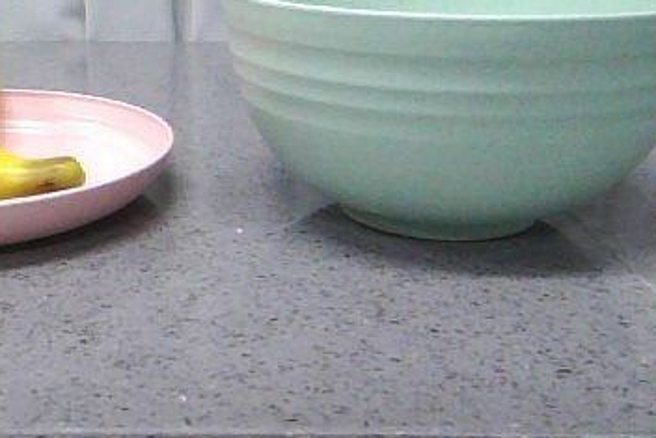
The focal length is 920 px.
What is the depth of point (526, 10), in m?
0.46
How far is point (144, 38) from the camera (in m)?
0.83
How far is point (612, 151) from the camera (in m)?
0.33
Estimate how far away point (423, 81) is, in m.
0.30
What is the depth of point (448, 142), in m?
0.31
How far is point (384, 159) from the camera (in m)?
0.33
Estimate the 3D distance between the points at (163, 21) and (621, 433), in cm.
66.3
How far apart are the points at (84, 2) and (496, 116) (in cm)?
59.4
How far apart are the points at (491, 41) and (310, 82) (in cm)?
6.4
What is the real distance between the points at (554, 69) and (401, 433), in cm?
13.4
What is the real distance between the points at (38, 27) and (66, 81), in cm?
5.3
